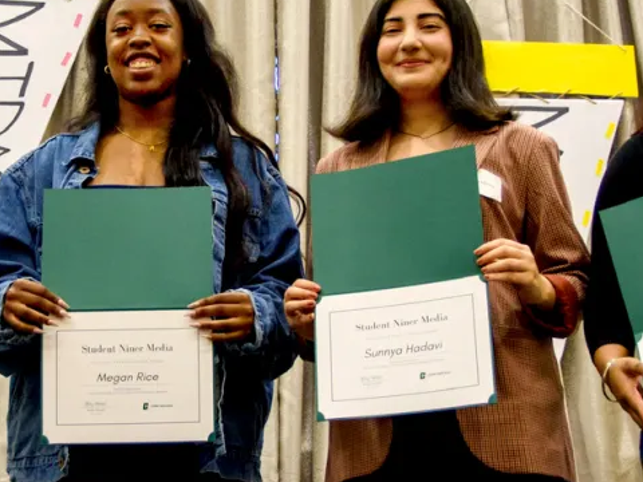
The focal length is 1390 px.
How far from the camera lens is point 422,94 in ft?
7.09

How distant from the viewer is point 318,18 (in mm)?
3483

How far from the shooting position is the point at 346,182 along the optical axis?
1.94 m

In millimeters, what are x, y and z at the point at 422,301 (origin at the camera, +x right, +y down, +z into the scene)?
(131, 81, 1866)

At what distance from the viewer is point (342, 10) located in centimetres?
337

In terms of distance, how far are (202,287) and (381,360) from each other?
0.87 feet

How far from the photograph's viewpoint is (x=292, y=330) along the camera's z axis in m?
1.97

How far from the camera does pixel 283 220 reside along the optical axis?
214 centimetres

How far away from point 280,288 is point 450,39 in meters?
0.47

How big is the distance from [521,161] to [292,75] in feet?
4.25

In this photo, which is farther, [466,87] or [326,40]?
[326,40]

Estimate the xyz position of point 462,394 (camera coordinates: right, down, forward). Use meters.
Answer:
(0.18, 0.20, 1.80)

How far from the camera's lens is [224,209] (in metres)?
2.09

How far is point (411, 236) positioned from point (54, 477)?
1.94ft

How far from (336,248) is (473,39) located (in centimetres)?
47

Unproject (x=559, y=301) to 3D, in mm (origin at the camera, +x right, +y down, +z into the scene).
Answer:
(323, 85, 1969)

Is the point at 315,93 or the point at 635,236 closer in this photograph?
the point at 635,236

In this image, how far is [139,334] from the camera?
1.87 meters

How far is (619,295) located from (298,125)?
50.6 inches

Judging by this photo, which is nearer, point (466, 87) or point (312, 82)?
point (466, 87)

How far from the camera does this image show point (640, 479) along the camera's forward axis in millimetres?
3239
